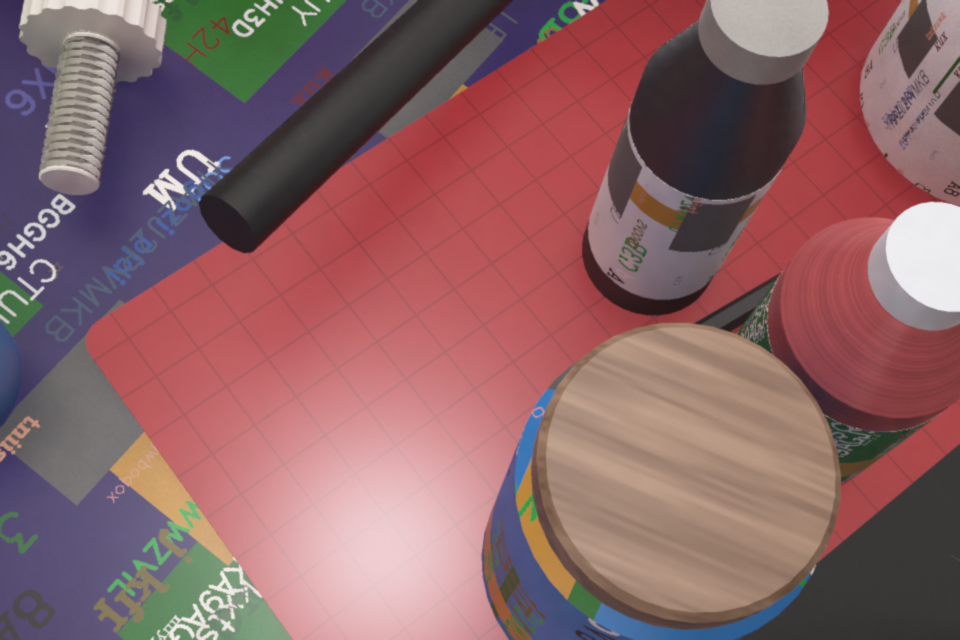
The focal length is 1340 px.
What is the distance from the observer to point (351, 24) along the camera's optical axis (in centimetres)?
50.2

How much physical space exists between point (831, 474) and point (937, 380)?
0.057 metres

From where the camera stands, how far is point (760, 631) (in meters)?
1.200

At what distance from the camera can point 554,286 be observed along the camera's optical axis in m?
0.468

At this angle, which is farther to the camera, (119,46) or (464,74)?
(464,74)

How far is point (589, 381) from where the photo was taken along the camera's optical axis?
323 mm

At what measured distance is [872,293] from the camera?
348 millimetres

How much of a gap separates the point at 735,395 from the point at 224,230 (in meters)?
0.163

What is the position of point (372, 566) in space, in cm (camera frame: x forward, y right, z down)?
(42.7, -3.4, 7.8)

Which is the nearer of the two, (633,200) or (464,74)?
(633,200)

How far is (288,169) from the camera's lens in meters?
0.397

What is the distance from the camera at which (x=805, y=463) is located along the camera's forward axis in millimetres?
320

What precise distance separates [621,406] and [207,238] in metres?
0.199

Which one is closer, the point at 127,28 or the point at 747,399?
the point at 747,399

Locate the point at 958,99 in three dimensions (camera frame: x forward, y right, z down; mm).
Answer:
(441, 157, -72)

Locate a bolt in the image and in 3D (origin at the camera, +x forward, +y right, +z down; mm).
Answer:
(87, 76), at (448, -131, -81)

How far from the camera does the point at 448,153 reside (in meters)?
0.483

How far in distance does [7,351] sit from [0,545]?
0.063 metres
